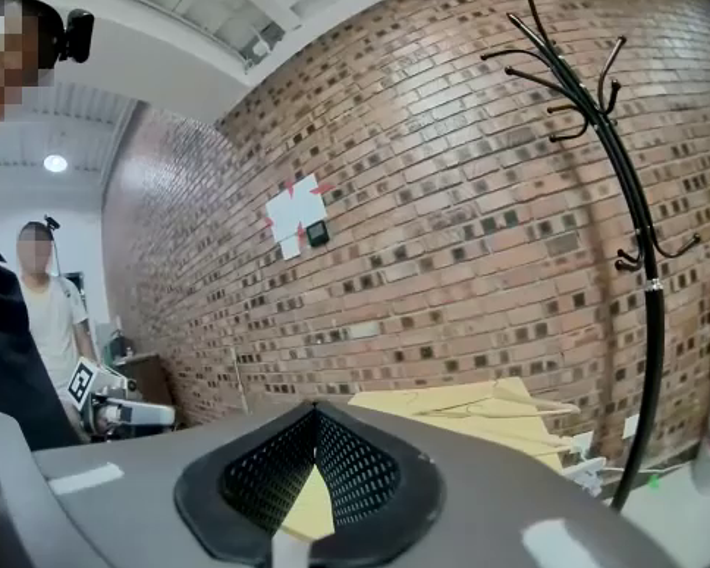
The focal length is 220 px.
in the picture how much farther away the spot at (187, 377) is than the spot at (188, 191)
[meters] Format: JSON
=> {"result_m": 0.20}
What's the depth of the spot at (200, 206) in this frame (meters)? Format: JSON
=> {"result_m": 1.26}
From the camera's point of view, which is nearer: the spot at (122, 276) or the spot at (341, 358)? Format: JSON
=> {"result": "spot at (341, 358)"}
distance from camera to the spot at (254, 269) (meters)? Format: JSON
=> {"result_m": 1.07}
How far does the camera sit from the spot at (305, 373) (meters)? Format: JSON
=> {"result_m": 0.98}
